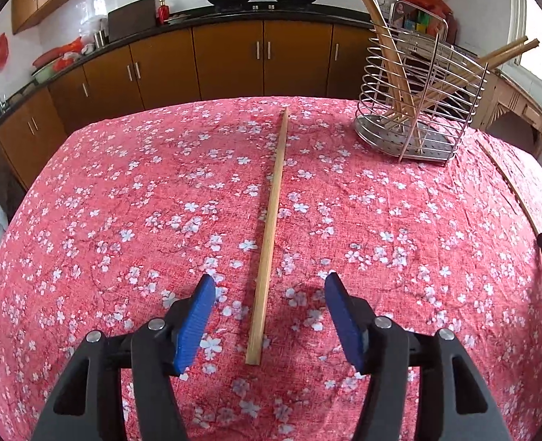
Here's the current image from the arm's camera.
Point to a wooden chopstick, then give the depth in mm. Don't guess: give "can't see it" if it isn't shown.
273,217, 152 mm
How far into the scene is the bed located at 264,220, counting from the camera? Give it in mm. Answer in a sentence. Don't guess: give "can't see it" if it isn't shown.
can't see it
